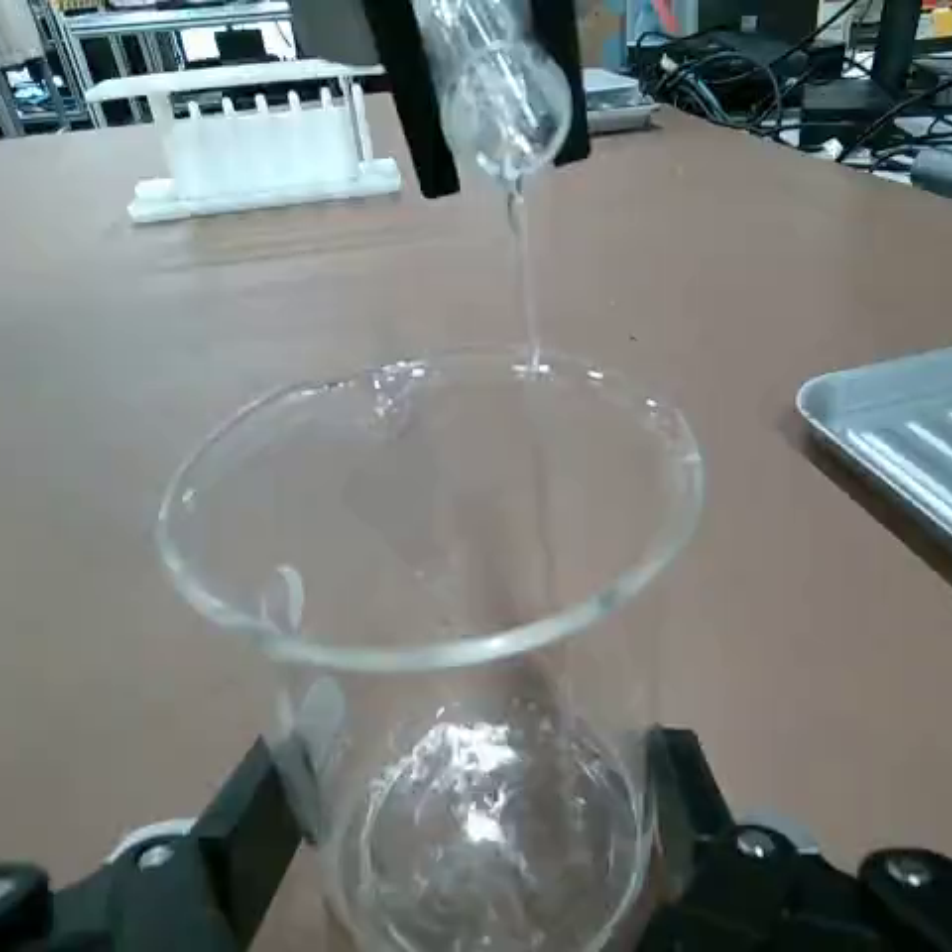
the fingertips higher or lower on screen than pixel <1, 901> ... higher
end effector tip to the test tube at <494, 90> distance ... 136 mm
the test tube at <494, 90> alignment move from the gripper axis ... 2 mm right and 134 mm up
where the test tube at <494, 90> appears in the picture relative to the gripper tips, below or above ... above
